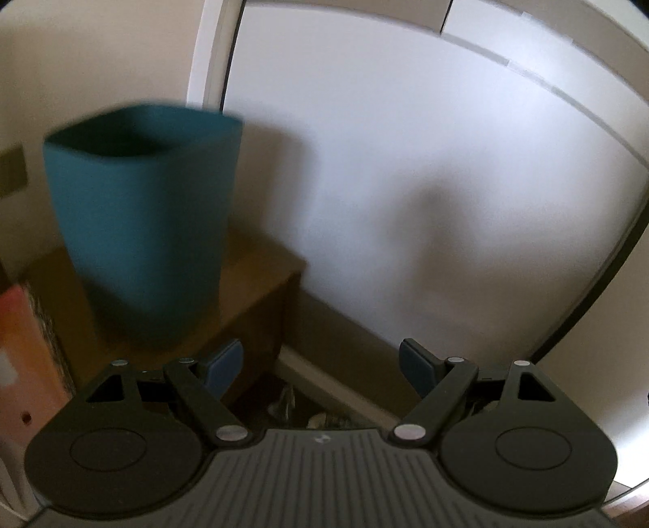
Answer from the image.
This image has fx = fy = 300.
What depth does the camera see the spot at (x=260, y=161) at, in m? Close to 0.566 metres.
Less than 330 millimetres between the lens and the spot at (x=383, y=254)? no
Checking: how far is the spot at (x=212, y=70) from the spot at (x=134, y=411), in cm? Somewhere around 63.3 centimetres.
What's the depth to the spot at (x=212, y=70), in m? It's roughly 0.474 metres from the lens.
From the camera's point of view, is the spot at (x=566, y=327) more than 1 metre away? no
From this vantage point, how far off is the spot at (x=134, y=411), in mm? Depth: 62 millimetres.
